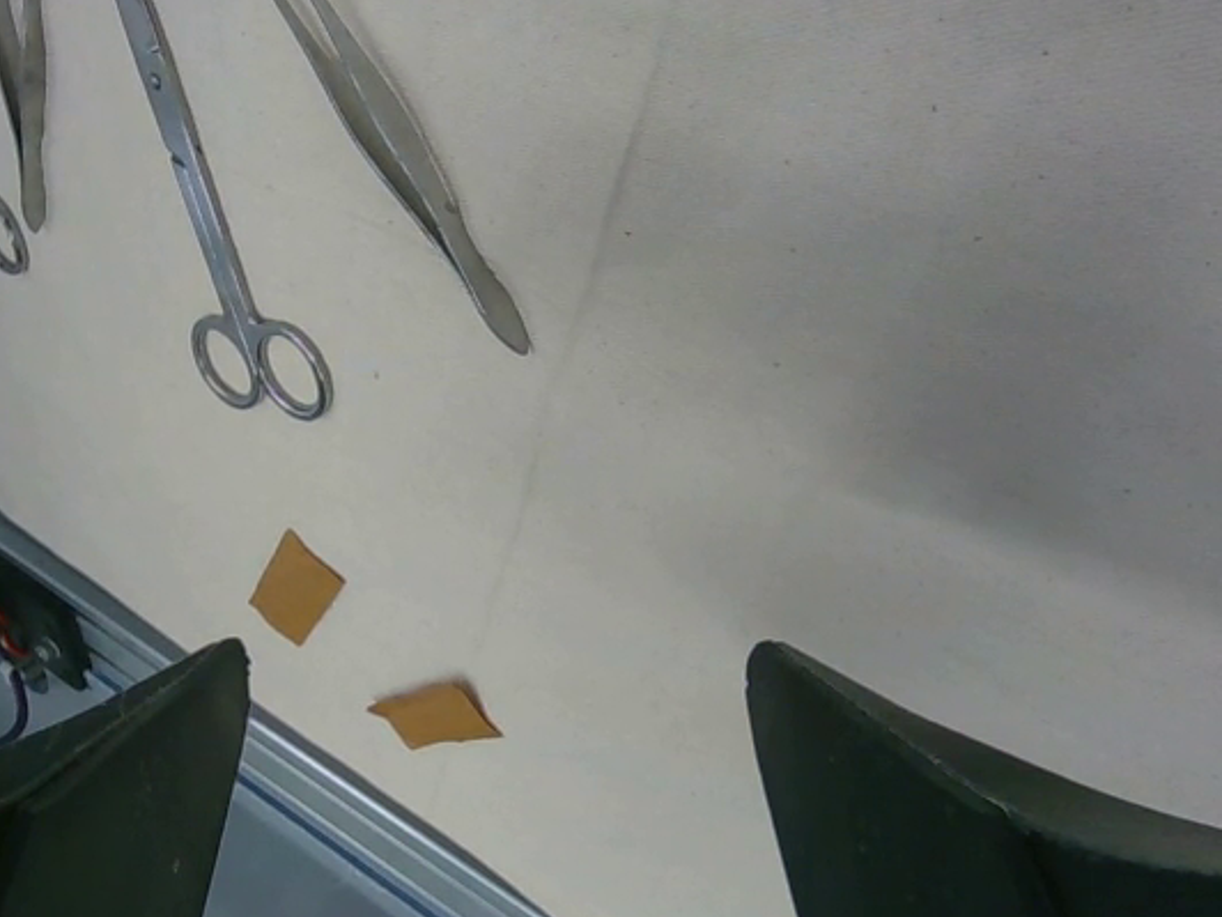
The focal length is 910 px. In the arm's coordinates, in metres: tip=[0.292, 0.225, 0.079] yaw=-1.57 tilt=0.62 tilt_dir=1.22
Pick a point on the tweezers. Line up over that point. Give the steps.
Tweezers: pixel (373, 111)
Going straight down, the gripper lands at: (670, 474)
Gap right in the picture ≈ -0.071 m
Gap up in the picture ≈ 0.064 m
Picture right, in the arm's axes = (cos(yaw), sin(yaw)) = (cos(-1.57), sin(-1.57)) = (0.001, -1.000)
Picture up, in the arm's axes = (-sin(yaw), cos(yaw)) = (1.000, 0.001)
Move = gap right × picture right + gap up × picture up = -0.071 × (0.001, -1.000) + 0.064 × (1.000, 0.001) = (0.064, 0.071) m
Target = tip + move = (0.292, 0.225) + (0.064, 0.071) = (0.356, 0.296) m
Distance to move = √(0.064² + 0.071²) = 0.096 m
Already lined up (within 0.02 m)? 0.096 ≥ 0.02, so no
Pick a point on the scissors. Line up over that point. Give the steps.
Scissors: pixel (240, 320)
Going straight down, the gripper lands at: (670, 474)
Gap right in the picture ≈ -0.128 m
Gap up in the picture ≈ 0.003 m
Picture right, in the arm's axes = (cos(yaw), sin(yaw)) = (cos(-1.57), sin(-1.57)) = (0.001, -1.000)
Picture up, in the arm's axes = (-sin(yaw), cos(yaw)) = (1.000, 0.001)
Move = gap right × picture right + gap up × picture up = -0.128 × (0.001, -1.000) + 0.003 × (1.000, 0.001) = (0.003, 0.128) m
Target = tip + move = (0.292, 0.225) + (0.003, 0.128) = (0.295, 0.353) m
Distance to move = √(0.003² + 0.128²) = 0.128 m
Already lined up (within 0.02 m)? 0.128 ≥ 0.02, so no
